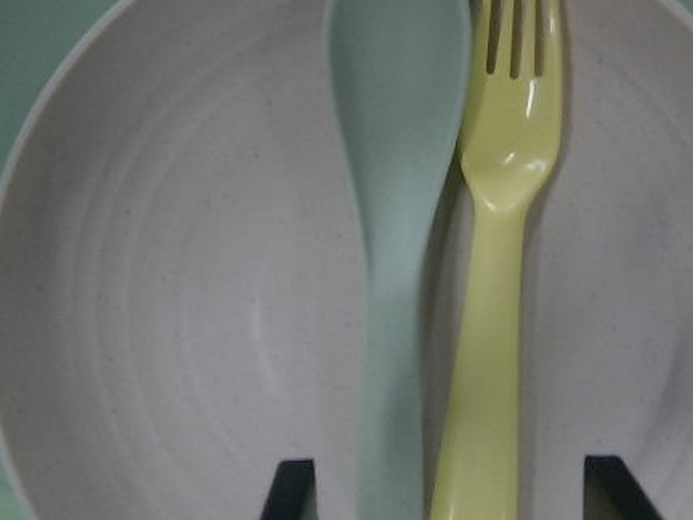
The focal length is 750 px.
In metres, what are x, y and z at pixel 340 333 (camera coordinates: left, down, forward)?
(0.001, 0.019, 0.200)

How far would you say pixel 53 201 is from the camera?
192mm

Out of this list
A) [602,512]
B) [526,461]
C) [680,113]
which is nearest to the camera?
[602,512]

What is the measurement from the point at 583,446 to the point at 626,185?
68 mm

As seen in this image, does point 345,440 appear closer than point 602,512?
No

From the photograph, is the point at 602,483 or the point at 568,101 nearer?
the point at 602,483

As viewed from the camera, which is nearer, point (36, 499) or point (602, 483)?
point (602, 483)

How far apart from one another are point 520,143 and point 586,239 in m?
0.030

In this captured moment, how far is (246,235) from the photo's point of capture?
203 millimetres

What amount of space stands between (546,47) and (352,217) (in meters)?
0.065

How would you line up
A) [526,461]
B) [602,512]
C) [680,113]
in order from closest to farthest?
[602,512] < [680,113] < [526,461]

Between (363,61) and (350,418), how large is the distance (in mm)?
93

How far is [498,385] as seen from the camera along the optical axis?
0.608 feet

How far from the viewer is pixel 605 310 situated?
0.613 feet

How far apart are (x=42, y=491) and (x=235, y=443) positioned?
4.8cm

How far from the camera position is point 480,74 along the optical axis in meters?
0.183

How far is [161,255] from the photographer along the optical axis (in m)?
0.203

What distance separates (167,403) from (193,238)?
0.147ft

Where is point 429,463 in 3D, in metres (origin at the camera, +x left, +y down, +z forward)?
(-0.022, 0.053, 0.196)

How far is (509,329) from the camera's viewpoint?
0.185 meters

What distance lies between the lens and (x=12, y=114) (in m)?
0.216

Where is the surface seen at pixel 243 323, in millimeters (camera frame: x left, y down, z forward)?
(28, 17, 204)

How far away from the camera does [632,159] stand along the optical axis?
0.180m
